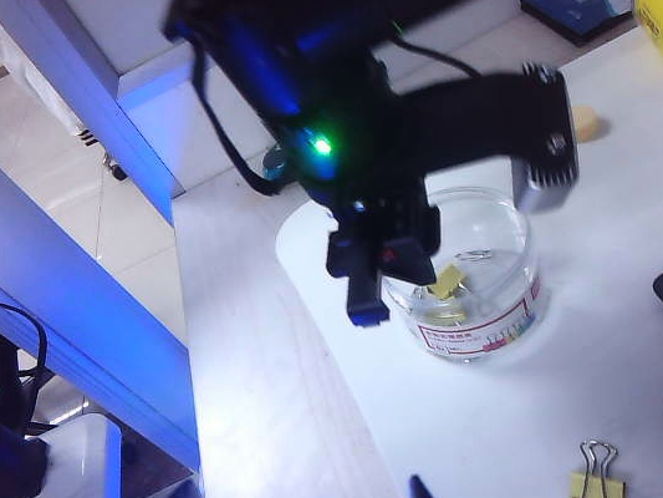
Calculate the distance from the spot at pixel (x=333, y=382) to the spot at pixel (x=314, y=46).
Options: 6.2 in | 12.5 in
12.5 in

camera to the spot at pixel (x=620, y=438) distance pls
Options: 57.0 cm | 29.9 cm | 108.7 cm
29.9 cm

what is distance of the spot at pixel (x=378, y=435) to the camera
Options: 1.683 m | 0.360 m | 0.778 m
0.360 m

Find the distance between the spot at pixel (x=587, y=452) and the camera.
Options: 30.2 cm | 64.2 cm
30.2 cm

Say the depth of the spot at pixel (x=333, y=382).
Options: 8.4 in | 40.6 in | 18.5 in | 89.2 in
18.5 in

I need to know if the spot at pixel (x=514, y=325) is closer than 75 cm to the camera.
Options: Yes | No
Yes

